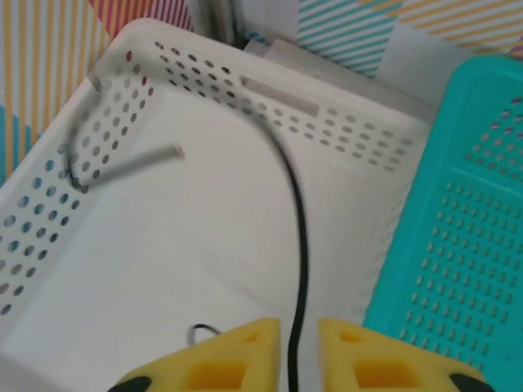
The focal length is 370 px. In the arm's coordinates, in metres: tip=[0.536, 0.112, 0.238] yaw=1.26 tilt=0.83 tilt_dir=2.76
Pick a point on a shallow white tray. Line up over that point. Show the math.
Shallow white tray: at (141, 40)
Going straight down, the gripper lands at: (279, 340)
Gap right in the image ≈ -0.111 m
Gap up in the image ≈ 0.217 m
Image right, in the arm's axes = (cos(yaw), sin(yaw)) = (cos(1.26), sin(1.26)) = (0.306, 0.952)
Image up, in the arm's axes = (-sin(yaw), cos(yaw)) = (-0.952, 0.306)
Move = gap right * image right + gap up * image up = -0.111 * (0.306, 0.952) + 0.217 * (-0.952, 0.306) = (-0.241, -0.039) m
Goal = tip + move = (0.536, 0.112) + (-0.241, -0.039) = (0.295, 0.073) m
Length of the move = sqrt((-0.241)^2 + (-0.039)^2) = 0.244 m
Already lined up (within 0.02 m)? 0.244 >= 0.02, so no
